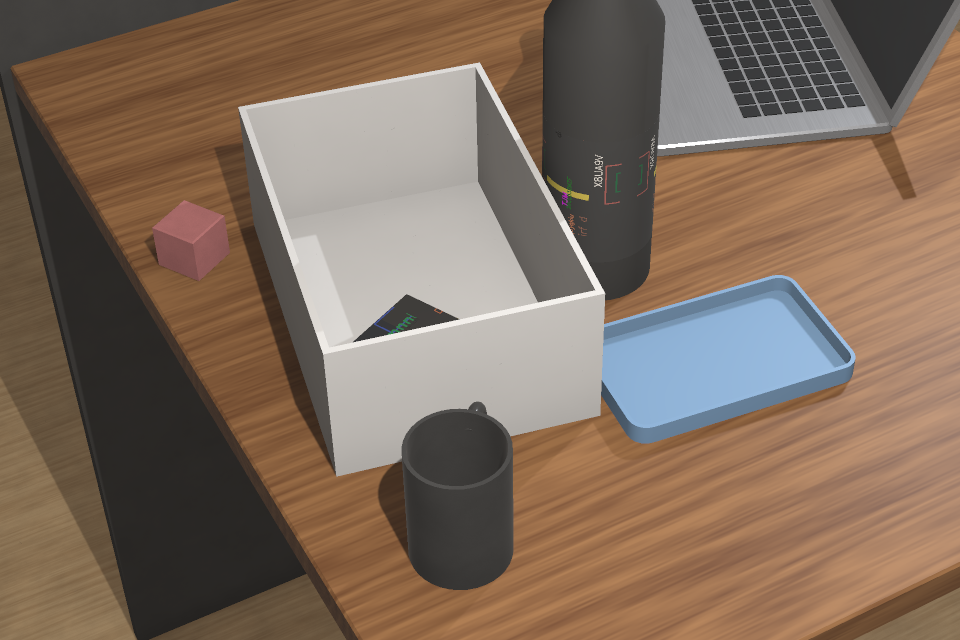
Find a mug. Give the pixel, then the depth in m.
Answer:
(459, 518), 1.110 m

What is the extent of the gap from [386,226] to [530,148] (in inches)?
6.47

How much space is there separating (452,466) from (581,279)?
16.5 cm

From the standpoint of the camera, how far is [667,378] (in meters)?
1.301

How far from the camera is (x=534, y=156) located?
59.62 inches

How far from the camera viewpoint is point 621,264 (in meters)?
1.351

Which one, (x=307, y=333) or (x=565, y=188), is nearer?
(x=307, y=333)

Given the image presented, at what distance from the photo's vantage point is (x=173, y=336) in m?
1.354

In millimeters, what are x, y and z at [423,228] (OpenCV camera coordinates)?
(-47, -76, 1438)

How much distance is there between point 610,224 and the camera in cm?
132.0

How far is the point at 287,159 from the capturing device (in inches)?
55.53

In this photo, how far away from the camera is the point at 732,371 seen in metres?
1.305

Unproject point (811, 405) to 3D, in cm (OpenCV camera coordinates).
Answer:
(24.5, 6.3, 128.1)

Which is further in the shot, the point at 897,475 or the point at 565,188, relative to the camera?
the point at 565,188

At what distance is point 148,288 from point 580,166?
0.368m

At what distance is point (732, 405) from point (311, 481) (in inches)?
12.23

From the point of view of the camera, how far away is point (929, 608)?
2239mm

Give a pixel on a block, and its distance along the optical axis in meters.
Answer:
(191, 240), 1.372 meters

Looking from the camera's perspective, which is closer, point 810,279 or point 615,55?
point 615,55
